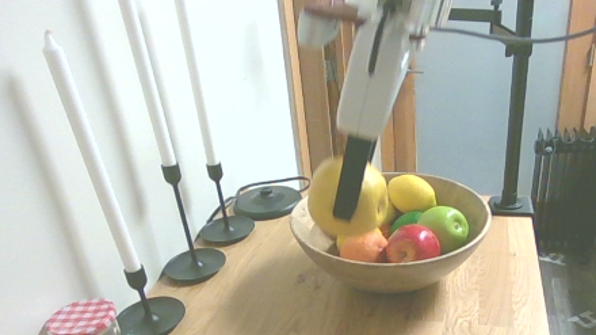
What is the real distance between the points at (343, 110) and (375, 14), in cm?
8.1
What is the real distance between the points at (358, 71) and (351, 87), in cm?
1.3
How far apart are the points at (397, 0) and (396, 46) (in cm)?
3.9
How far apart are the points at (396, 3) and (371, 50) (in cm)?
3.7
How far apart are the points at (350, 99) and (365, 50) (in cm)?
3.6
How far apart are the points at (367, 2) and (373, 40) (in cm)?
6.0
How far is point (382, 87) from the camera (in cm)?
38.6
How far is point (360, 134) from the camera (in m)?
0.46
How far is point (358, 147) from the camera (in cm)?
46.4
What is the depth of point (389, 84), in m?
0.39
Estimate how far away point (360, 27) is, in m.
0.38
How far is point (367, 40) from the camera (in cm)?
37.7
